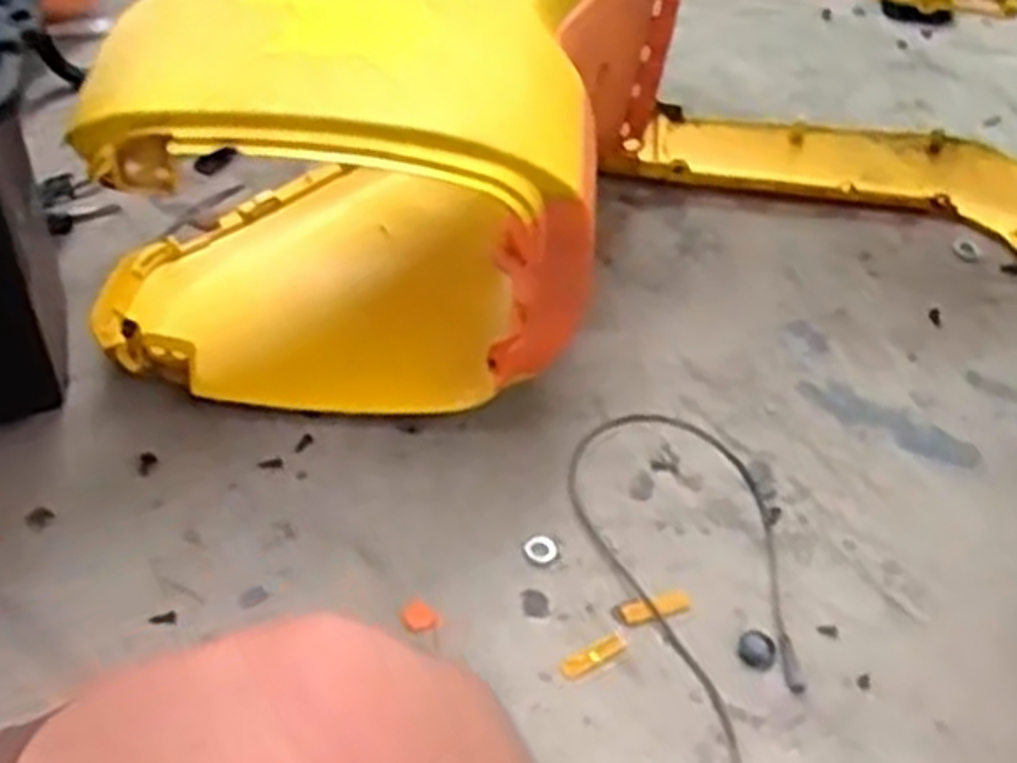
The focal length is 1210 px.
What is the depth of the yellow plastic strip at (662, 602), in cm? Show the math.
Edge pixels: (616, 617), (689, 598)
Actual size ≈ 5.1 cm
Size in pixels = √((689 − 616)² + (617 − 598)²) = 75 px
Depth = focal length × actual size / size in pixels = 1210 × 5.1 / 75 = 82.3 cm
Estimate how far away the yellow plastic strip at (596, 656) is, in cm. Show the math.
Edge pixels: (560, 674), (625, 640)
Actual size ≈ 4.8 cm
Size in pixels = √((625 − 560)² + (674 − 640)²) = 73 px
Depth = focal length × actual size / size in pixels = 1210 × 4.8 / 73 = 79.6 cm
